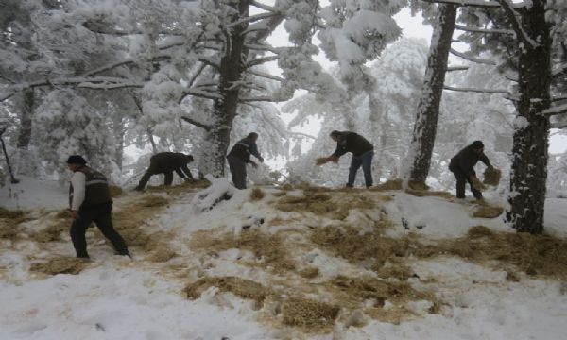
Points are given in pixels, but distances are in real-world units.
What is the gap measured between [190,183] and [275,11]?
173 inches

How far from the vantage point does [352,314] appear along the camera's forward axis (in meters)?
3.54

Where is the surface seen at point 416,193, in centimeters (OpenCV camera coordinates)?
(248, 43, 718)

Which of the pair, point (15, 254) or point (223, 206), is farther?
point (223, 206)

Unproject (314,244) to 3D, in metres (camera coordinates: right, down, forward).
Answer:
(0.42, 1.02, 5.31)

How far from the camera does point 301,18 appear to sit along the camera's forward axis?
7.86m

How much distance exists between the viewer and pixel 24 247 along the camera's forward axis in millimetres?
5457

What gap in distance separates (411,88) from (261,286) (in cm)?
1861

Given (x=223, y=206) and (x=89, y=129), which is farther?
(x=89, y=129)

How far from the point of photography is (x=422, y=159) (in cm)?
821

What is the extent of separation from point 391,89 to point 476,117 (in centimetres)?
498

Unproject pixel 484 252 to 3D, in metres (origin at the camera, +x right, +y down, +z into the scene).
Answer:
(2.59, 1.07, 4.97)

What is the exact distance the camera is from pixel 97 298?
12.9ft

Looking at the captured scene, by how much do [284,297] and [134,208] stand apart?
458 cm

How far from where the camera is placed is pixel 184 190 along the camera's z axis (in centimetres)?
853

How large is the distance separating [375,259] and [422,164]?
12.8 ft

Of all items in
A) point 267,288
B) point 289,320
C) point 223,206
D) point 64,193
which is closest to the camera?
point 289,320

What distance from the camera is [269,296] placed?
12.8 ft

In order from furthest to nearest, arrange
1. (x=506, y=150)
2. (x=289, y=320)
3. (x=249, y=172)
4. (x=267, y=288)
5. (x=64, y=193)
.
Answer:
(x=506, y=150) > (x=249, y=172) > (x=64, y=193) > (x=267, y=288) > (x=289, y=320)

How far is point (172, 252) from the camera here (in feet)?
17.5

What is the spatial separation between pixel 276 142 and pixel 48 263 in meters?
14.9

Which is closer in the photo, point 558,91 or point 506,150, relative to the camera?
point 558,91

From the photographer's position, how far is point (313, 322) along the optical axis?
340 cm
